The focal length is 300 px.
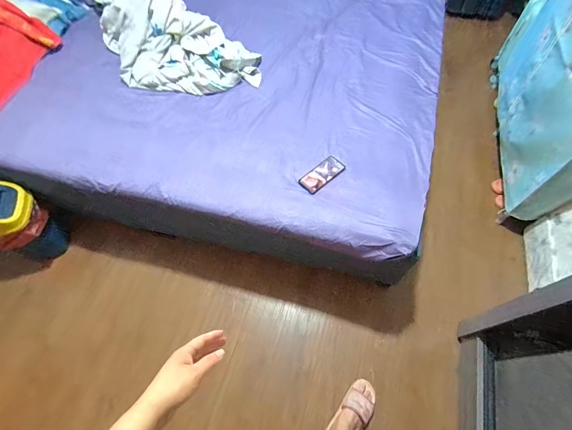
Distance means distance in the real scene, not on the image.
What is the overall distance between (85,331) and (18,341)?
0.287m

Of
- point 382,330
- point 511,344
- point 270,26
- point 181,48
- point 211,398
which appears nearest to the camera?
point 511,344

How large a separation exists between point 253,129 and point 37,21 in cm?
124.2

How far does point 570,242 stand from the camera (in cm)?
114.6

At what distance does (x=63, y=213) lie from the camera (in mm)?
1380

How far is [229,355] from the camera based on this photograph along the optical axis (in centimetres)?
121.5

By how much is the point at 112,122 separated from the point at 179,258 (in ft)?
2.109

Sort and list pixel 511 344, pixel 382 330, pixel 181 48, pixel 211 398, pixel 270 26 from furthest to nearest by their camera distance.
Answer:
1. pixel 270 26
2. pixel 181 48
3. pixel 382 330
4. pixel 211 398
5. pixel 511 344

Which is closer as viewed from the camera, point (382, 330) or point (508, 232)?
point (382, 330)

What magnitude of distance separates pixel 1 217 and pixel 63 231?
214 millimetres

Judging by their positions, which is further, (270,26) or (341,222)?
(270,26)

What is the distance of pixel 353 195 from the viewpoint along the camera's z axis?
1.048m

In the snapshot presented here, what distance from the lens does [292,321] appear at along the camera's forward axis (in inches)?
50.31

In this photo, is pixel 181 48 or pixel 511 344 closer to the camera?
pixel 511 344

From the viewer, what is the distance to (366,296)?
1293 mm

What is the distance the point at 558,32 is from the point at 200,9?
67.72 inches

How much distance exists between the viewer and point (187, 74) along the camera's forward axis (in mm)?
1375

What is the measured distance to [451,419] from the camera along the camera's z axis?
3.358 feet

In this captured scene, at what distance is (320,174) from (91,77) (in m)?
1.172

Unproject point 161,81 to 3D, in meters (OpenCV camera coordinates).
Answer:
(-0.537, -0.575, 1.383)

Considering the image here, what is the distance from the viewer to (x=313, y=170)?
1.108 metres

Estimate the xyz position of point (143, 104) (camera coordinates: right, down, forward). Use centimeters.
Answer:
(-61.1, -47.1, 137.2)

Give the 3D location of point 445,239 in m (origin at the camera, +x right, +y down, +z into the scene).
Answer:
(0.766, 0.118, 1.415)
